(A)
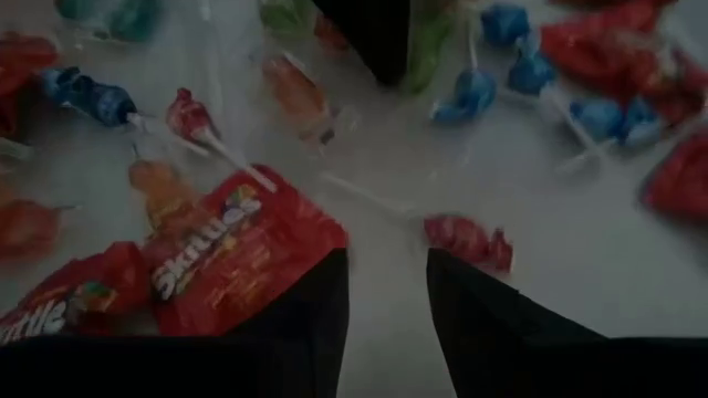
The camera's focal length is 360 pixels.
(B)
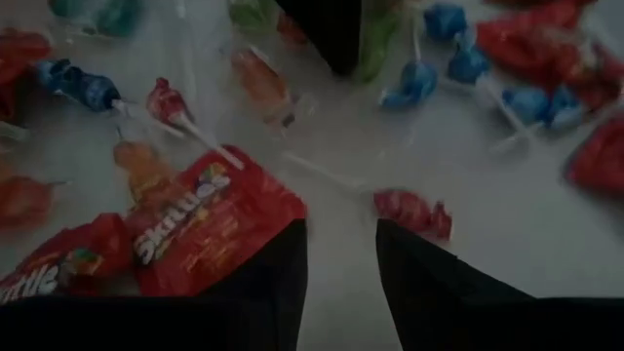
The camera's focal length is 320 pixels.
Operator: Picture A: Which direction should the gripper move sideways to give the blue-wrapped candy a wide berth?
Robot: left
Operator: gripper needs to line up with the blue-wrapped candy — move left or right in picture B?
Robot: right
